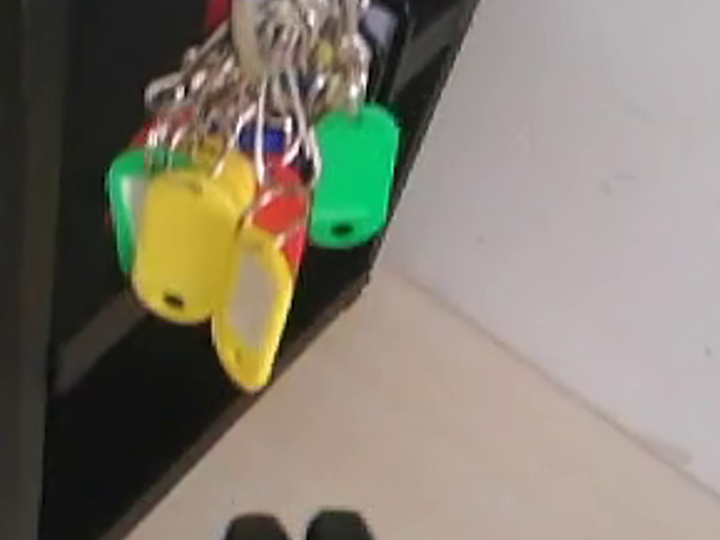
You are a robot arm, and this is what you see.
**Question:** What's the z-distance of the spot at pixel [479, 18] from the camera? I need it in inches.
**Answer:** 17.3 inches

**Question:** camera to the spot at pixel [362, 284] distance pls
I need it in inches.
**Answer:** 21.1 inches

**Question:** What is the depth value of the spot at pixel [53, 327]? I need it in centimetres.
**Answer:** 27.7 centimetres

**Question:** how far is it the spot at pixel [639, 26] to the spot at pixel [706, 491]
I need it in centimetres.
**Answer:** 20.9 centimetres

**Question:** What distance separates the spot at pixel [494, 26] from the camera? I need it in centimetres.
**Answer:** 43.6 centimetres

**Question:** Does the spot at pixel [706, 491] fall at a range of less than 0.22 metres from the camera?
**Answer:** no

